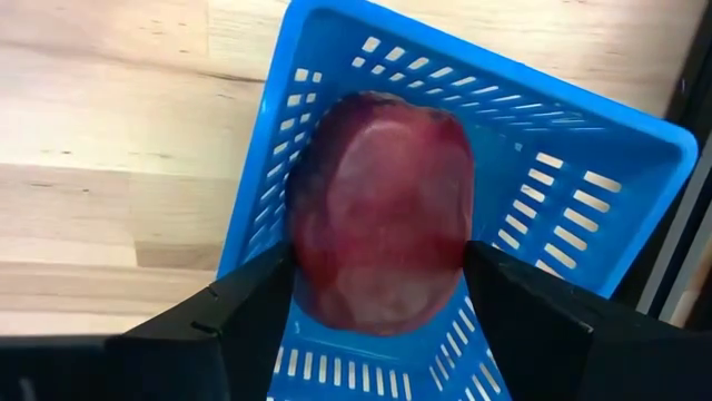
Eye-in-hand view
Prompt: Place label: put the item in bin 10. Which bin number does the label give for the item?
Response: Bin 10

Prompt: Given the blue basket @ (567, 191) and the spot at pixel (625, 173), return the one farther from the camera.
Response: The farther one is the blue basket @ (567, 191).

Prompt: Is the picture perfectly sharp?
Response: No, it looks somewhat soft and blurry.

Prompt: Identify the one closer to the camera: the spot at pixel (621, 48) or the spot @ (383, 212).
Response: The nearer one is the spot @ (383, 212).

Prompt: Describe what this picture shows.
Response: Two black gripper fingers are around a dark red, rounded object over a blue plastic basket on a light wooden surface.

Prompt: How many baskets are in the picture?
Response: There is one basket.

